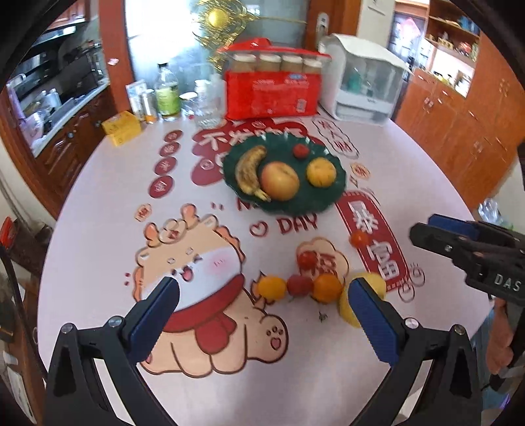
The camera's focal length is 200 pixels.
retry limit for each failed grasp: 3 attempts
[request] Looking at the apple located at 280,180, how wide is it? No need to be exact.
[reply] Approximately 7 centimeters.
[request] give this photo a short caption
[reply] fruit on a bear-print tablecloth
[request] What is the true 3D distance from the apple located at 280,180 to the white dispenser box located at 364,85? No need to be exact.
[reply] Estimated: 49 centimeters.
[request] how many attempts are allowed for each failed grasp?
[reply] 3 attempts
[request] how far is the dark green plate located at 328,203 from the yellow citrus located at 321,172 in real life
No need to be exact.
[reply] Best guess: 6 centimeters.
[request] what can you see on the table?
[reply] there's a dark green plate of fruit, more loose fruit, a red rack of jars, a white container with a clear front, a small yellow box and some bottles.
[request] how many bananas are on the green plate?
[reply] there's one banana on the plate.
